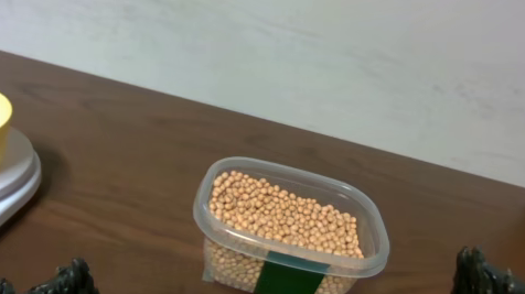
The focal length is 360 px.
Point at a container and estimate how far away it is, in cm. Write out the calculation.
Pixel: (239, 252)
Opposite edges: (193, 212), (387, 254)
Apparent span = sqrt((387 - 193)^2 + (254 - 212)^2) = 198 px
Actual span: about 14.9 cm
Depth = focal length * actual span / apparent span = 360 * 14.9 / 198 = 27.1 cm
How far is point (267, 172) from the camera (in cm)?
34.3
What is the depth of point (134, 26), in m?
0.554
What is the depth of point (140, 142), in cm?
45.7
